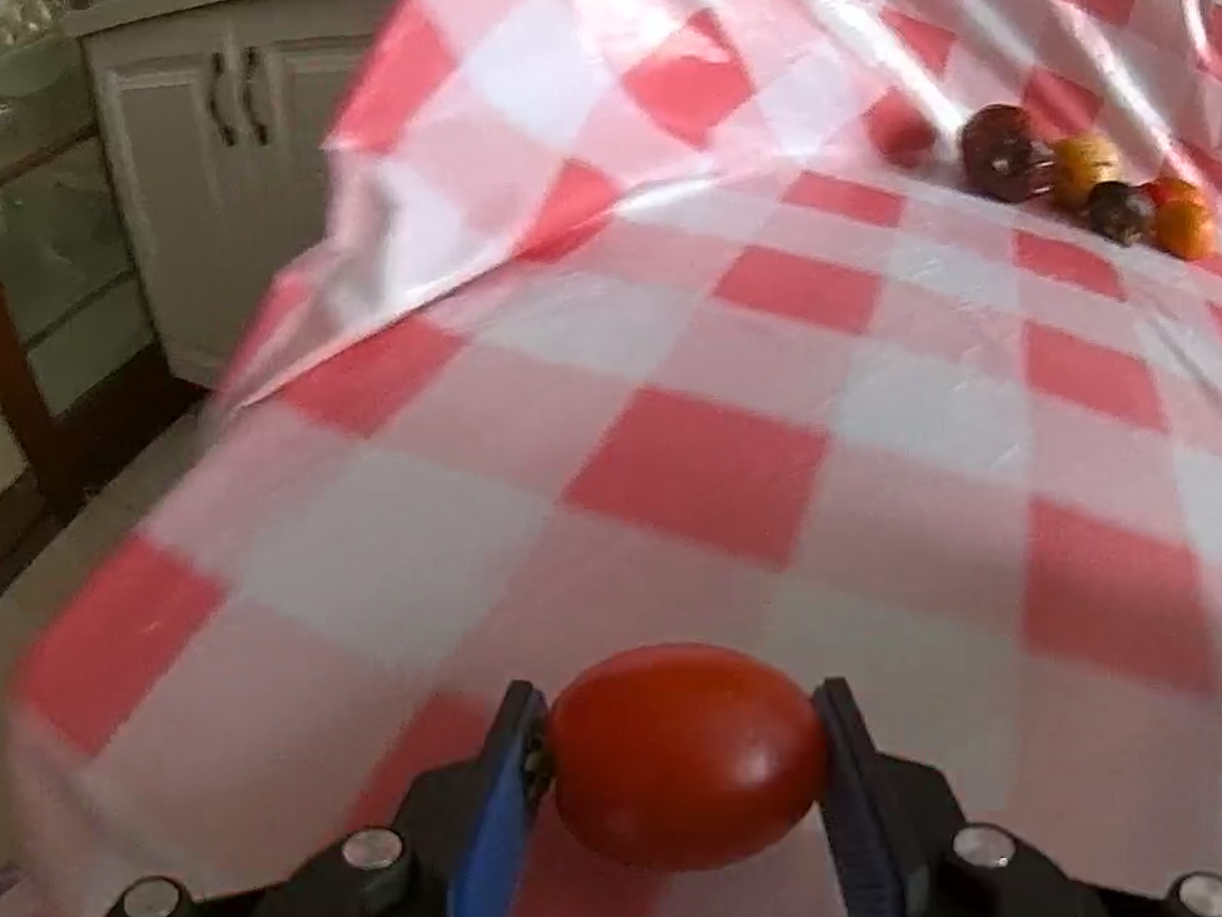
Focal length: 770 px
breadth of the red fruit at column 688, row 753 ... 4 cm
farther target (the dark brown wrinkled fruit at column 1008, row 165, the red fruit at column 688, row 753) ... the dark brown wrinkled fruit
